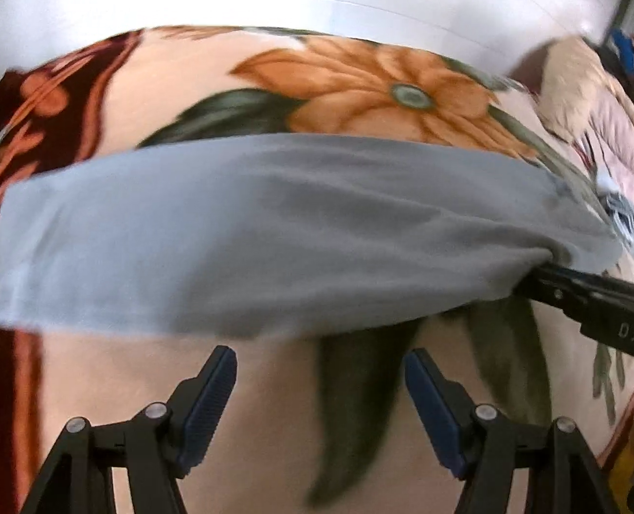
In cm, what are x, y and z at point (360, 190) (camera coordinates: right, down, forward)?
(3.0, -4.7, 20.3)

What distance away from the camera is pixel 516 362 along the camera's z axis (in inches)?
6.17

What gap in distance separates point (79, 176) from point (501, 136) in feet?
1.88

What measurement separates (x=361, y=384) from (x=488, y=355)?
0.09 metres

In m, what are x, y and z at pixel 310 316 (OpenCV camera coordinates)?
(-0.003, 0.031, 0.154)

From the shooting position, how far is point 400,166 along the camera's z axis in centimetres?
24.1

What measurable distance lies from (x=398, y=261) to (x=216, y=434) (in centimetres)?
13.6

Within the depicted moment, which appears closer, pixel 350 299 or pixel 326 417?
pixel 326 417

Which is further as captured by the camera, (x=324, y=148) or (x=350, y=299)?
(x=324, y=148)

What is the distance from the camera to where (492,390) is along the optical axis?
0.475 ft

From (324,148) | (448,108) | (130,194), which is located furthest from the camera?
(448,108)

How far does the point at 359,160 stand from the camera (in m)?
0.24

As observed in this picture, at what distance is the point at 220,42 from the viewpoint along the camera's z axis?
36.1cm

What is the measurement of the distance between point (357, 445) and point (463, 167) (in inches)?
10.08

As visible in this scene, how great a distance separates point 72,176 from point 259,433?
23.9cm

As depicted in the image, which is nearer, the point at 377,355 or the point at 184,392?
the point at 184,392

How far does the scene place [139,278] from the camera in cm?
14.8

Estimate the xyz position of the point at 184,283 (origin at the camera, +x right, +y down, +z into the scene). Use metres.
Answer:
(-0.073, 0.014, 0.153)

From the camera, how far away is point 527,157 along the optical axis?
14.45 inches

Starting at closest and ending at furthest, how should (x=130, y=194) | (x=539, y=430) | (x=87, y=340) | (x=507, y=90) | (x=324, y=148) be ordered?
(x=539, y=430) < (x=87, y=340) < (x=130, y=194) < (x=324, y=148) < (x=507, y=90)

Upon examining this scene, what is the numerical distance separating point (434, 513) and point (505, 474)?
0.330 feet

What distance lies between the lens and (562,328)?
17.9 cm

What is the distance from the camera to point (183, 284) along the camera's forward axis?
0.15 m
